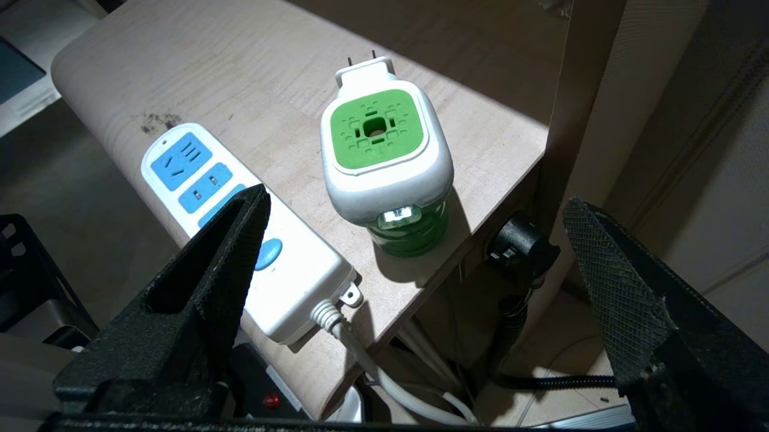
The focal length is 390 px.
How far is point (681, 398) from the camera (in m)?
0.068
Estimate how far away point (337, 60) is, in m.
0.313
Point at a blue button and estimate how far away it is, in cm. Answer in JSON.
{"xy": [271, 249], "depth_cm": 20.9}
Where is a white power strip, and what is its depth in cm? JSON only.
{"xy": [193, 173], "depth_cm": 24.7}
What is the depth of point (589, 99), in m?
0.175
